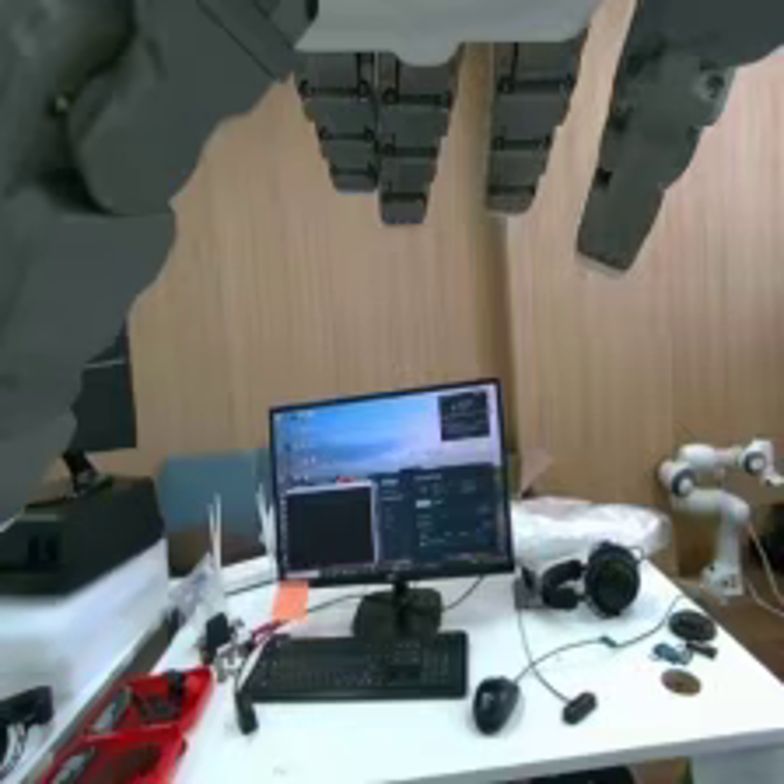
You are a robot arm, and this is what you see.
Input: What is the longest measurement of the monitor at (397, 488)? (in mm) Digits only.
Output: 530
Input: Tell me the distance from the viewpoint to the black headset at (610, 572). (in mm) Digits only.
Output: 1008
